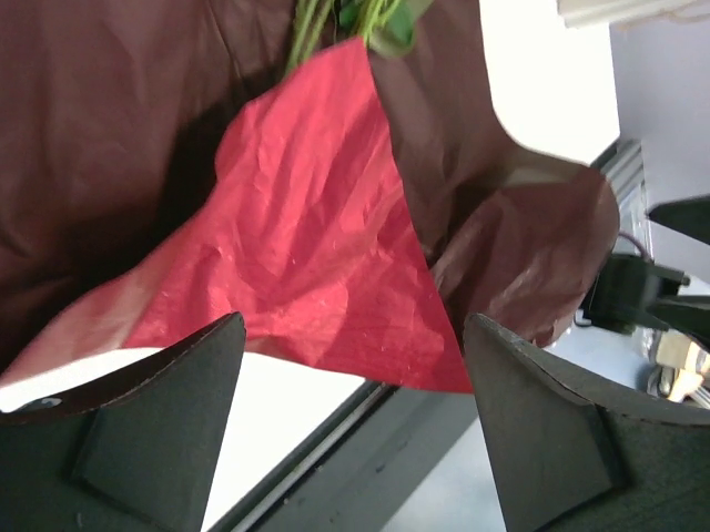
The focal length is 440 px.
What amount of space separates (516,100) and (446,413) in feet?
1.177

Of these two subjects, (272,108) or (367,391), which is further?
(367,391)

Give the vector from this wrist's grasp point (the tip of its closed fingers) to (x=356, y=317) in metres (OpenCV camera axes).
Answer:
(0.001, 0.018, 0.199)

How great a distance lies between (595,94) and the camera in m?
0.574

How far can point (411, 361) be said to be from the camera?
36.5cm

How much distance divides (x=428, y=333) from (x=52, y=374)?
0.261 m

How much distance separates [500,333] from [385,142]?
7.63 inches

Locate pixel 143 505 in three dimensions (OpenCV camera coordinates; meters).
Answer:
(-0.041, 0.044, 0.082)

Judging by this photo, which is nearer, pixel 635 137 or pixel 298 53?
pixel 298 53

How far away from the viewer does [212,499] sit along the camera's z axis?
1.121 ft

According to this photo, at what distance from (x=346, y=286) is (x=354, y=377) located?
11.3 cm

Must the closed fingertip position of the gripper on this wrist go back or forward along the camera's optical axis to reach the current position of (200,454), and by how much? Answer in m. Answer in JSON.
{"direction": "back", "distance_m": 0.039}

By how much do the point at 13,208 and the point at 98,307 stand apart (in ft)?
0.224

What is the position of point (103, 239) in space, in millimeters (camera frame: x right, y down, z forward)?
(-155, -20, 264)

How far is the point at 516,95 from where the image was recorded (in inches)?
18.67

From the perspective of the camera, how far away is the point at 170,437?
92mm

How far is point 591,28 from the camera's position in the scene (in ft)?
1.773

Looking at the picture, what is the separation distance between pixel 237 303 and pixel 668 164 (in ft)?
2.319

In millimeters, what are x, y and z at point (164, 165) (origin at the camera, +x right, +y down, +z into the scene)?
(-123, -68, 276)

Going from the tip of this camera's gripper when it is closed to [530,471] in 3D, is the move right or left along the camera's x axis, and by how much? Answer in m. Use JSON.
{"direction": "right", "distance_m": 0.039}

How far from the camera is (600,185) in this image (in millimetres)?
364

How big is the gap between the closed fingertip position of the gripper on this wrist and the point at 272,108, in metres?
0.158

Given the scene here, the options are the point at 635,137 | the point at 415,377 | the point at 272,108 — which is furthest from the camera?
the point at 635,137

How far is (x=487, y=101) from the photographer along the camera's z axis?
1.467 feet

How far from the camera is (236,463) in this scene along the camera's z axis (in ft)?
1.145

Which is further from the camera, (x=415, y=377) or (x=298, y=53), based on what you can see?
(x=415, y=377)

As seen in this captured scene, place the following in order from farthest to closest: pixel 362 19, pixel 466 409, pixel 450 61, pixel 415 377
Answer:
pixel 466 409 → pixel 450 61 → pixel 415 377 → pixel 362 19
